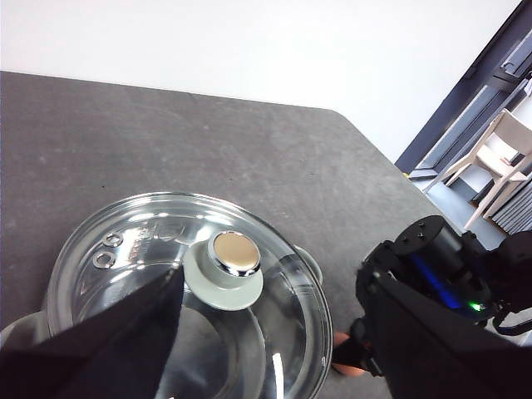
To touch the egg located at <351, 370>, would the camera have to travel farther than the lid located at <192, 275> is from it?
yes
Looking from the bottom of the picture upward, is the egg located at <351, 370> seen earlier than the lid located at <192, 275>?
yes
Tearing strips off a print of this image starting at its bottom, which of the egg located at <351, 370> or the lid located at <192, 275> is torn away first?
the egg
Assuming grippers parked at each side edge of the image and the closer one picks things up, will the left gripper pick up the egg located at <351, 370>?
no
